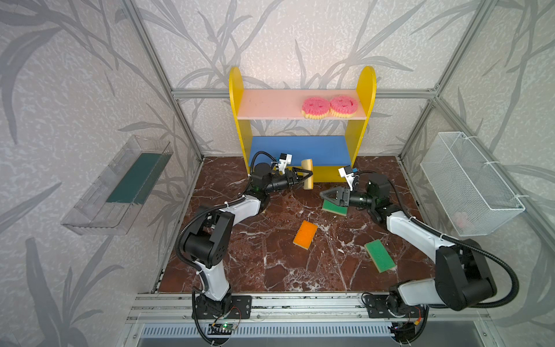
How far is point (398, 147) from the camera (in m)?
1.24
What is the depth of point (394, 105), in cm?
104.5
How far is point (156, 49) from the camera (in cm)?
83.4
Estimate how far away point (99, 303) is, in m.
0.63
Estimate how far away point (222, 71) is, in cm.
90.8
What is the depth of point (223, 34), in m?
0.80
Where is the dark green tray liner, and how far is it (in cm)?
(143, 175), 66.1 cm
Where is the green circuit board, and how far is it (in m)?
(229, 326), 0.715 m
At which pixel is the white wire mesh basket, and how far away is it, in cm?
(479, 201), 62.5 cm
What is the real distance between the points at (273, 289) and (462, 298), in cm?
57.8
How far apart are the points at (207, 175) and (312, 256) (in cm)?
69.1
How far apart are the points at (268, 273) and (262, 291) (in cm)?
6.6
